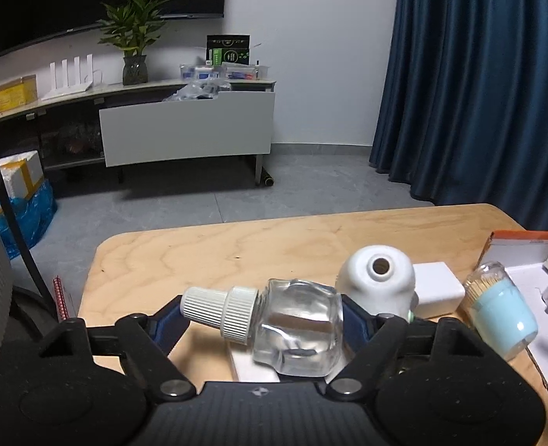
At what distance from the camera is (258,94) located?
933 millimetres

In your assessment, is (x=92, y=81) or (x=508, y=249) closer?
(x=508, y=249)

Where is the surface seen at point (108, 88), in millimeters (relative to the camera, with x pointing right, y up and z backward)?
(-706, 578, -973)

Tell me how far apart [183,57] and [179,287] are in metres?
1.36

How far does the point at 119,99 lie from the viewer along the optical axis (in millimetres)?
919

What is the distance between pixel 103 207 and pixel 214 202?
1.562 feet

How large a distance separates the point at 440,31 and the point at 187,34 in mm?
1248

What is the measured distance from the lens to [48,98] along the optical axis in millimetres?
964

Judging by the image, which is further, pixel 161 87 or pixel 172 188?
pixel 172 188

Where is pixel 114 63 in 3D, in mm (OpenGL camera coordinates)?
(-788, 795, -1094)

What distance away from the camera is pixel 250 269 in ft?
0.75

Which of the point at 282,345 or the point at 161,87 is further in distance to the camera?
the point at 161,87

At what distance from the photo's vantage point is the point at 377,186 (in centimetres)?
138.3

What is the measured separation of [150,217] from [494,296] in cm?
104.2

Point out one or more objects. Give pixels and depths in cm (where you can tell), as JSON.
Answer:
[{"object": "TV console", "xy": [185, 132], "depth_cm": 94.3}, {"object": "clear glass bottle", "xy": [298, 330]}, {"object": "white ribbed cap", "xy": [221, 311], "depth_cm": 11.9}]

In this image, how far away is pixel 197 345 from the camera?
162 mm

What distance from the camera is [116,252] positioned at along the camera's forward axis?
227 millimetres

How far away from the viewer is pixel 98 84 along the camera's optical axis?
3.679 ft
